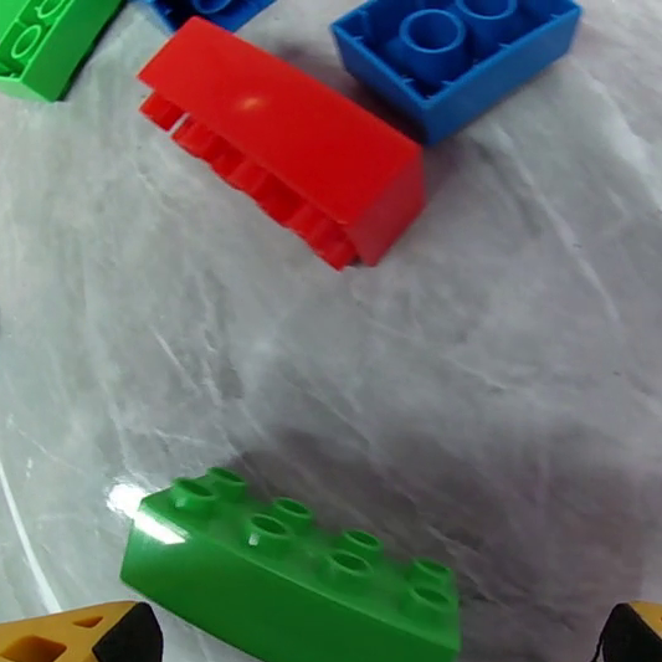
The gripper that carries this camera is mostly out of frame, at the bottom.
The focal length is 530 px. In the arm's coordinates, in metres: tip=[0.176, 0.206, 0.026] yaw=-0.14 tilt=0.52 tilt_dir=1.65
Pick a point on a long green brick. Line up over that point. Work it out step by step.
Long green brick: pixel (290, 603)
Spot straight below the gripper: (388, 642)
Error right in the image ~ -0.016 m
Error up in the image ~ 0.012 m
Image right, in the arm's axes = (cos(yaw), sin(yaw)) = (cos(-0.14), sin(-0.14)) = (0.990, -0.140)
Image up, in the arm's axes = (-sin(yaw), cos(yaw)) = (0.140, 0.990)
Move = error right * image right + error up * image up = -0.016 * (0.990, -0.140) + 0.012 * (0.140, 0.990) = (-0.014, 0.014) m
New position = tip + move = (0.176, 0.206) + (-0.014, 0.014) = (0.162, 0.220) m
Distance to move = sqrt((-0.014)**2 + 0.014**2) = 0.01980 m
Lined up before the move (within 0.02 m)? 0.01980 < 0.02, so yes
